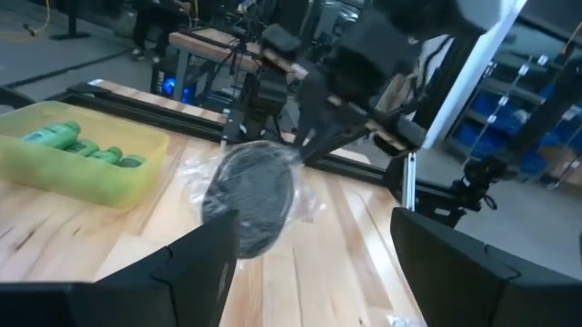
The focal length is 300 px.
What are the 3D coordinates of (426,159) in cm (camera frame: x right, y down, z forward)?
(185.5, -9.9, 408.9)

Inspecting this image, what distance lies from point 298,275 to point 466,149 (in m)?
5.29

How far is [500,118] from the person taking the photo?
461.1cm

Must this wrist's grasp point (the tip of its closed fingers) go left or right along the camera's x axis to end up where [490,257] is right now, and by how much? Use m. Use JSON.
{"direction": "right", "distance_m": 0.035}

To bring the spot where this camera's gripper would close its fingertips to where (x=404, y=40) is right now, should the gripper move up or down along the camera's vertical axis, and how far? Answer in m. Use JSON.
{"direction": "up", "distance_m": 0.120}

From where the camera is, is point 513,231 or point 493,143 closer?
point 513,231

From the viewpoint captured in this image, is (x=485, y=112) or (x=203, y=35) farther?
(x=485, y=112)

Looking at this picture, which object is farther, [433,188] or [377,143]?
[433,188]

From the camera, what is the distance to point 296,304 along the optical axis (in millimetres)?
345

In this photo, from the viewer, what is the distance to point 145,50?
3.89 meters

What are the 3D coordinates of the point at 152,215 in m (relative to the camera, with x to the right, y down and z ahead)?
(-0.190, 0.067, 0.396)

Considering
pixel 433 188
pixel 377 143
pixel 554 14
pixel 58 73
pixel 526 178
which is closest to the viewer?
pixel 377 143

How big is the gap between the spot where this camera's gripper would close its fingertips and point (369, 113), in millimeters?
193

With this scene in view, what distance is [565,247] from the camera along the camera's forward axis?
315.4 centimetres

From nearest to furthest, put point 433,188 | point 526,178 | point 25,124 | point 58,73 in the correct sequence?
point 25,124 → point 433,188 → point 58,73 → point 526,178

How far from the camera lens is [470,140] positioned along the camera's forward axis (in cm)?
479.1

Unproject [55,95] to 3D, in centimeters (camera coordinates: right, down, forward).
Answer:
(-45.4, -13.6, 55.9)

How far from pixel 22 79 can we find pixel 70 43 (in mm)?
1517

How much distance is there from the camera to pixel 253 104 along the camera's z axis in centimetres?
60.8

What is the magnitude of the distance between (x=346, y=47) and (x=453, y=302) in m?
0.21

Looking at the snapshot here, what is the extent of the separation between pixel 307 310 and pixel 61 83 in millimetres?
3049

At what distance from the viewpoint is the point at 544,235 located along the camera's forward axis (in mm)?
3252

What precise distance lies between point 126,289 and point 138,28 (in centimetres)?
477.3

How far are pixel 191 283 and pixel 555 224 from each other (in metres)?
5.00

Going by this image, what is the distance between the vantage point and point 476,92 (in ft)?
15.50

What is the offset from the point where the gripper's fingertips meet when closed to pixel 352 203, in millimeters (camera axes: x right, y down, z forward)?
(114, 59, 504)

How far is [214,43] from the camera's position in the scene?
1867 millimetres
